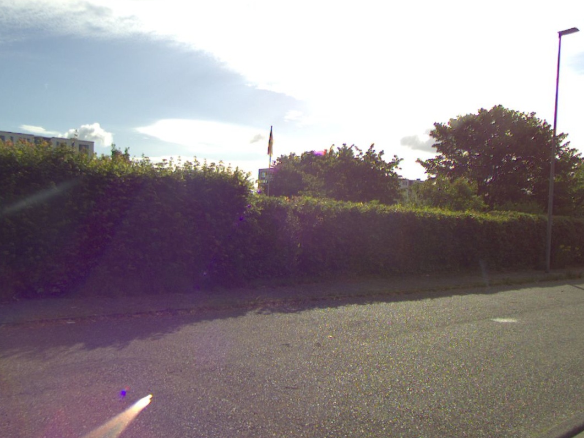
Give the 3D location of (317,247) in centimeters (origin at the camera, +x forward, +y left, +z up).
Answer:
(1335, -59, -68)

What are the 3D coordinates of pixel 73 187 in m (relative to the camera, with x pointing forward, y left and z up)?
(8.53, 3.55, 0.51)

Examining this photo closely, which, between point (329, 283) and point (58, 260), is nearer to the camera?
point (58, 260)

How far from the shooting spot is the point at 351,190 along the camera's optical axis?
31387 mm

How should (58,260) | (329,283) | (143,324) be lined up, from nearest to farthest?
1. (143,324)
2. (58,260)
3. (329,283)

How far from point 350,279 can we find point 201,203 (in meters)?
4.67

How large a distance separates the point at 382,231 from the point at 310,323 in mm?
7400

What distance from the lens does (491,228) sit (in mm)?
19333

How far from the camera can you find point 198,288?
33.3 feet

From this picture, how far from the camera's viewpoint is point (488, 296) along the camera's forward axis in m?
12.8

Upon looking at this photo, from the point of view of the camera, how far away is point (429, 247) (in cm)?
1677

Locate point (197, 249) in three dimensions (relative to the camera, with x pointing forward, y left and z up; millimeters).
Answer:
(10348, 1811, -567)

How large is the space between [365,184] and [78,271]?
2355 centimetres

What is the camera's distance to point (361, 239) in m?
14.7

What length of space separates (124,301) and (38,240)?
1638 mm

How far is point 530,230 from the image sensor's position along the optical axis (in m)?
21.5

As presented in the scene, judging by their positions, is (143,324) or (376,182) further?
(376,182)

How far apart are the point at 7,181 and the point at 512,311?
9052 millimetres

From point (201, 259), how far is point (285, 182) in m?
36.6

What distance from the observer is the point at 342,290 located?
37.2 ft

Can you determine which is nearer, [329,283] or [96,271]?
[96,271]

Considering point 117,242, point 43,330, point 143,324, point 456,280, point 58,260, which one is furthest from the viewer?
point 456,280

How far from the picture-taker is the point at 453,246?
58.0ft
